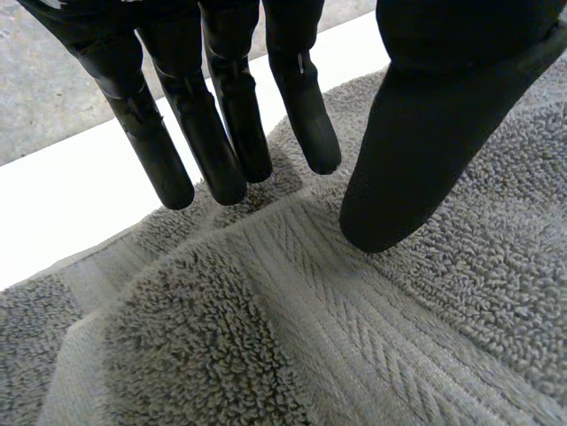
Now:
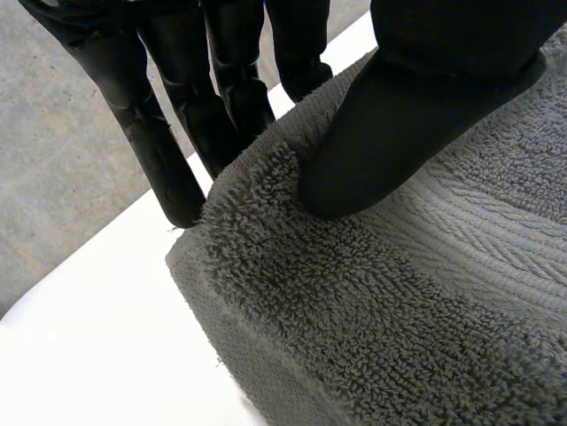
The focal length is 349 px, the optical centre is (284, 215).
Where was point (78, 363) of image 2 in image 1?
out of view
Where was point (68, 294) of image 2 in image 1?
out of view
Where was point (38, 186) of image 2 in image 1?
out of view
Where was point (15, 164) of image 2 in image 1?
out of view
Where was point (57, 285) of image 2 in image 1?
out of view
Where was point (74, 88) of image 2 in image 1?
out of view
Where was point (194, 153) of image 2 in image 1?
[52, 146]
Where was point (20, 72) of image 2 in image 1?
out of view
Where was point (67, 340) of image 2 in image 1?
out of view
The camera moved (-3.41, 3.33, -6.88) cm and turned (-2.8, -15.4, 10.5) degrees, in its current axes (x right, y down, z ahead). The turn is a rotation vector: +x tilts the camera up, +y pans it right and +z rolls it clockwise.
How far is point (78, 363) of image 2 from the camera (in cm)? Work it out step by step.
Match in image 1: out of view, so can't triangulate
Depth by eye: about 28.4 cm
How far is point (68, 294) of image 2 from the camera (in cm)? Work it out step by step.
Match in image 1: out of view, so can't triangulate
Depth by eye: about 40.9 cm
